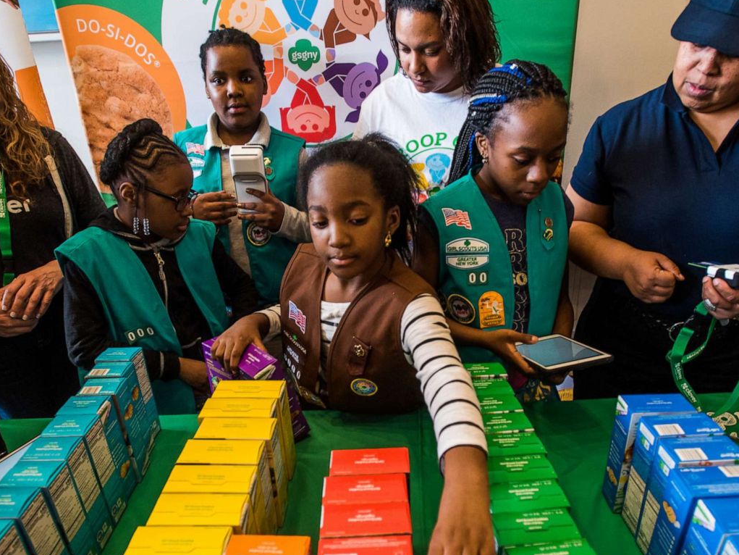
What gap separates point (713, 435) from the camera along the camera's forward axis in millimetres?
1004

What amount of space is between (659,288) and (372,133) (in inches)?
38.0

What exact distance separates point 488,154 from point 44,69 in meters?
2.63

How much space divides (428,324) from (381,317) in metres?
0.13

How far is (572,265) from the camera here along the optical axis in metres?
3.12

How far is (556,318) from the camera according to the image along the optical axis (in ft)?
5.57

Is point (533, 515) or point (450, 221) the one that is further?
point (450, 221)

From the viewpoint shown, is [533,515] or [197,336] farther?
[197,336]

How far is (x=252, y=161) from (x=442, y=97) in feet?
2.65

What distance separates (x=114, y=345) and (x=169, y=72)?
6.02 feet

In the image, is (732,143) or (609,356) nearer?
(609,356)

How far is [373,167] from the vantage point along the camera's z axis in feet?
4.59

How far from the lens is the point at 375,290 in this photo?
4.46 feet

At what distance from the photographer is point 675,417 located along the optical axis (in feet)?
3.48

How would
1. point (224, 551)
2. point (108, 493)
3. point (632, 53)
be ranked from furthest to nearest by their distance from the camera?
1. point (632, 53)
2. point (108, 493)
3. point (224, 551)

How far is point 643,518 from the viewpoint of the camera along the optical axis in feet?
3.32

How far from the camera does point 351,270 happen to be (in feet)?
4.38

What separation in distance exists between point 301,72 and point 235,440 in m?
2.28

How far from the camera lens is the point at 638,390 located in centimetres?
173

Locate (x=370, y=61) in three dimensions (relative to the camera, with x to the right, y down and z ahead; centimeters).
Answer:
(1, -115, 285)

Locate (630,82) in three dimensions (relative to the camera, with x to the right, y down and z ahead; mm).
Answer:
(1409, -1049, 2850)

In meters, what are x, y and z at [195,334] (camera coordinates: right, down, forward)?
(-0.57, 0.19, 1.76)

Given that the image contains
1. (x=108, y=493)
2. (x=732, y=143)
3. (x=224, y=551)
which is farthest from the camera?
(x=732, y=143)
